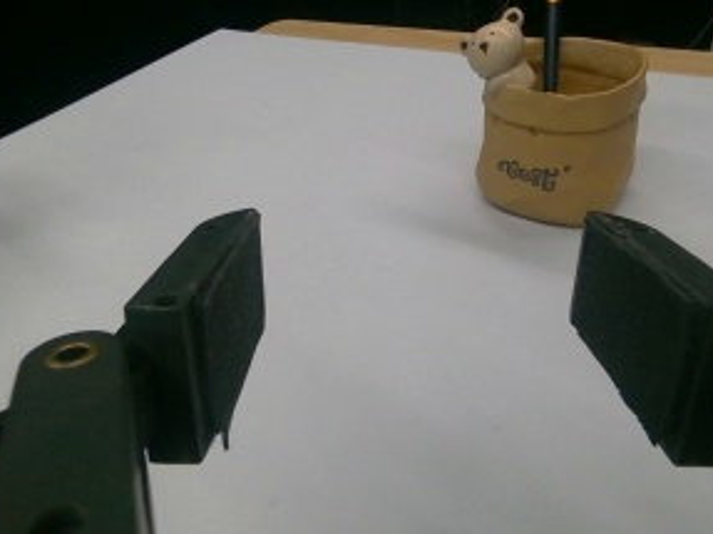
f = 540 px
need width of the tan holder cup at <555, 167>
approx. 7.3 centimetres
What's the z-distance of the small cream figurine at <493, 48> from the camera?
approx. 25.2 centimetres
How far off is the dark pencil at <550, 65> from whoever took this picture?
approx. 28.0 centimetres
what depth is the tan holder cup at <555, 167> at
approx. 26.5 centimetres
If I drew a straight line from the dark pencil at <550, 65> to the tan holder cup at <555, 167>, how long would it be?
approx. 5.7 centimetres
